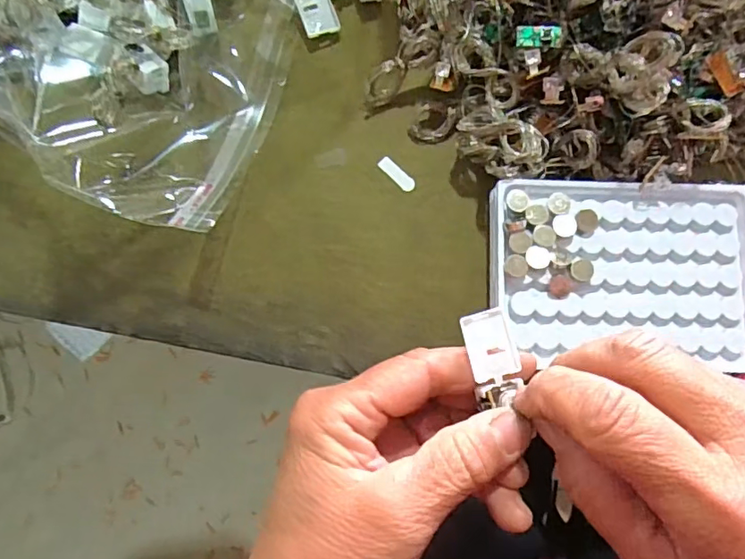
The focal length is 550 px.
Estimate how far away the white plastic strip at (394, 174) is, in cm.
30.2
